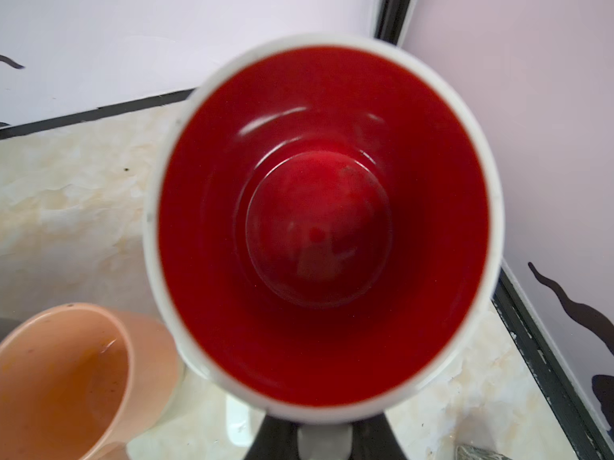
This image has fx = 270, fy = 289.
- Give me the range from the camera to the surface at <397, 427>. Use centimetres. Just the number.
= 24.0
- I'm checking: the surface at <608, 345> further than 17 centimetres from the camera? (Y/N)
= Y.
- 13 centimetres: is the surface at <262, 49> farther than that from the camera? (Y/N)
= N.
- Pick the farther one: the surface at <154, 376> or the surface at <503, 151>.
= surface at <503, 151>
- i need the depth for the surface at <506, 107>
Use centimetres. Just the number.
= 27.8
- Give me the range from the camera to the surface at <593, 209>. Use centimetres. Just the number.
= 22.7
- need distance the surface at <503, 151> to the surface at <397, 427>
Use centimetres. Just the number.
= 29.5
